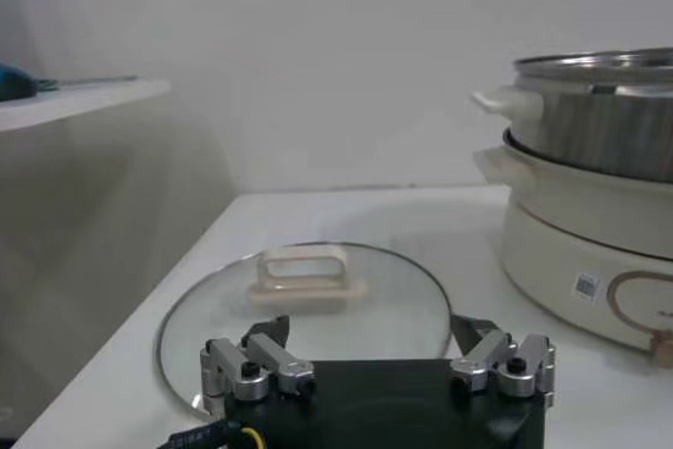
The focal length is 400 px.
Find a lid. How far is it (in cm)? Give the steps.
Location: (363, 301)
Opposite edges: (155, 351), (438, 283)
Apparent size = √((438 - 155)² + (351 - 283)²) = 291 px
Physical size ≈ 28.0 cm
Depth = focal length · physical size / apparent size = 400 · 28.0 / 291 = 38.5 cm
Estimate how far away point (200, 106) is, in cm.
69.0
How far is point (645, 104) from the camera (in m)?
0.257
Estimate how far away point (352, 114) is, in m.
0.684
